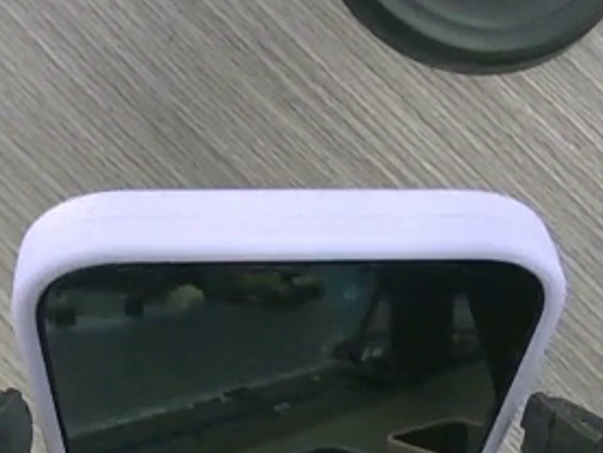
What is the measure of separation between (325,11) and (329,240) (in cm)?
20.4

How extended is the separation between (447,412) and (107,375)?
0.053 m

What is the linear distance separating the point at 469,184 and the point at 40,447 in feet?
0.545

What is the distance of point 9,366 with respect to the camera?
0.886 ft

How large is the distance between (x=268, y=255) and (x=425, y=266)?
2.0 centimetres

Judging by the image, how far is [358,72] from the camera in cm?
29.5

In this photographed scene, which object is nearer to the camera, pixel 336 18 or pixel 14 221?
pixel 14 221

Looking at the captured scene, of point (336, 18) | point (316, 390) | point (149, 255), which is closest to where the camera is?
point (149, 255)

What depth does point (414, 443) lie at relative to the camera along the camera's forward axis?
0.140 meters

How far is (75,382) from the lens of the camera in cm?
11.9

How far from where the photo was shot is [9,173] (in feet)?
0.911

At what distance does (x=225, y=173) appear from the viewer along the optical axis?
11.23 inches

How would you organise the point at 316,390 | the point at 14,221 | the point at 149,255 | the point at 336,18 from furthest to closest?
the point at 336,18 > the point at 14,221 > the point at 316,390 > the point at 149,255

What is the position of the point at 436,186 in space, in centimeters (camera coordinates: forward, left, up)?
(29.2, -4.5, 1.3)

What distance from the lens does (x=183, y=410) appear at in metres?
0.128

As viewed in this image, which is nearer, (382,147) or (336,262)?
(336,262)

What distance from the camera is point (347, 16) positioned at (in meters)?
0.297

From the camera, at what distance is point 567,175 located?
0.977 feet

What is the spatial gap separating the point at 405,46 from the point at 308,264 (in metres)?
0.198

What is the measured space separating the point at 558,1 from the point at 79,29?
0.157 m

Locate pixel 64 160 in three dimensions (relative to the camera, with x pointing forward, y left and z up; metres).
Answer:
(0.280, 0.077, 0.021)

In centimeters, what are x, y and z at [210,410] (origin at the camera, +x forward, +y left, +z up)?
(12.9, 1.4, -2.8)
